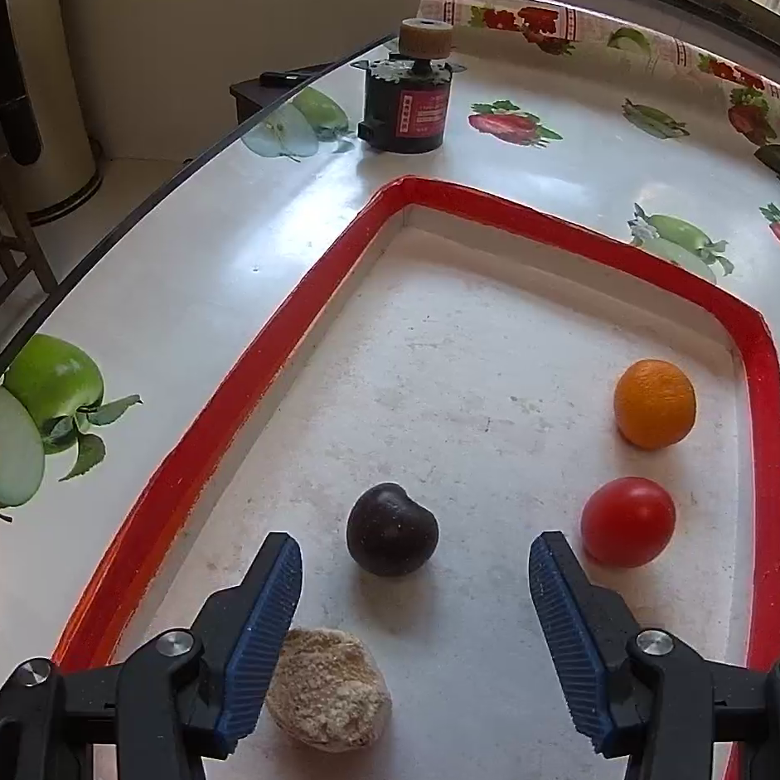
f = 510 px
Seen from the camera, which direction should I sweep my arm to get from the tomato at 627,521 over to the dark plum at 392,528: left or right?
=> Left.
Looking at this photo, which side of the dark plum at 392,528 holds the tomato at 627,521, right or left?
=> Right.
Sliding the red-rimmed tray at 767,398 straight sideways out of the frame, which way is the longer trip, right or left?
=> Left.
